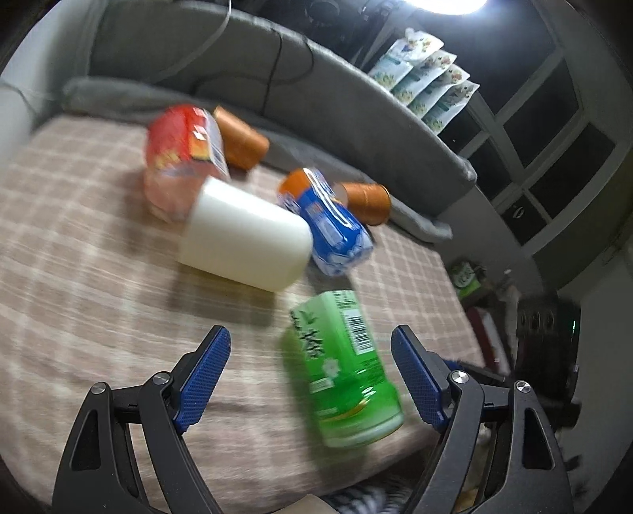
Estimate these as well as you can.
> Camera distance of pixel x=388, y=271 (meters)?
About 0.352 m.
> What depth does the camera see pixel x=211, y=247 at (meters)?
About 0.155 m.
> How far back from the lens is pixel x=345, y=433 (meters)?
About 0.134 m.
> Where along the depth axis is pixel x=135, y=277, counting from the camera (meters)?
About 0.150 m.
> Tell me the distance between the camera and pixel x=434, y=137. I need it in meters.
About 0.374 m.
> Quick sanity check: pixel x=154, y=95 more than 0.4 m out from the camera?
No.
> how far between pixel x=434, y=137 and pixel x=135, y=277
I need it in meters.
About 0.496 m.
> What's the depth of pixel x=147, y=205 in this frame (meters)?
About 0.188 m.
